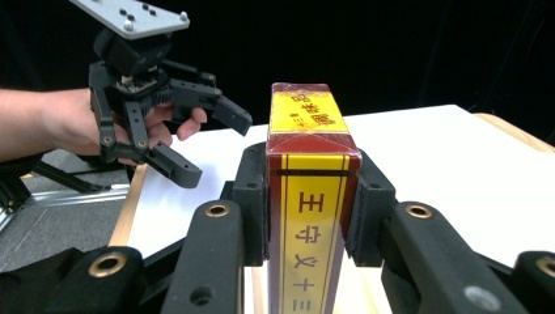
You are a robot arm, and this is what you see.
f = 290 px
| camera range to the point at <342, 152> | 7.6 centimetres |
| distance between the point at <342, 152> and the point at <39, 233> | 146.0 centimetres |
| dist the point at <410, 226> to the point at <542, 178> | 37.4 centimetres |
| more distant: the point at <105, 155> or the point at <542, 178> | The point at <542, 178> |
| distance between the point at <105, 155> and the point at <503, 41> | 144.2 centimetres |
